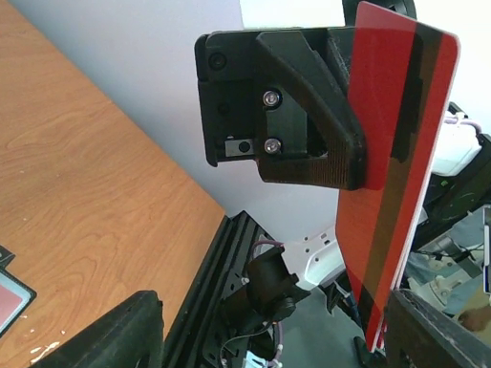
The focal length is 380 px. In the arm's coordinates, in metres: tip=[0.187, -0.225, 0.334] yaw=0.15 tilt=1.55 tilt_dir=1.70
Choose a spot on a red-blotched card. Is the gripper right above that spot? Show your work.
Red-blotched card: pixel (404, 58)
Spot straight below the gripper: (271, 313)
Gap right in the picture ≈ -0.022 m (measured in the arm's xy plane; from this camera angle, the point appears right of the landing spot)
Gap up in the picture ≈ 0.016 m
Picture right, in the arm's axes = (cos(yaw), sin(yaw)) = (cos(0.15), sin(0.15)) = (0.989, 0.149)
Picture up, in the arm's axes = (-sin(yaw), cos(yaw)) = (-0.149, 0.989)
Move = gap right × picture right + gap up × picture up = -0.022 × (0.989, 0.149) + 0.016 × (-0.149, 0.989) = (-0.024, 0.013) m
Goal = tip + move = (0.187, -0.225) + (-0.024, 0.013) = (0.163, -0.212) m
Distance to move = √((-0.024)² + 0.013²) = 0.027 m
Lined up (within 0.02 m)? 0.027 ≥ 0.02, so no
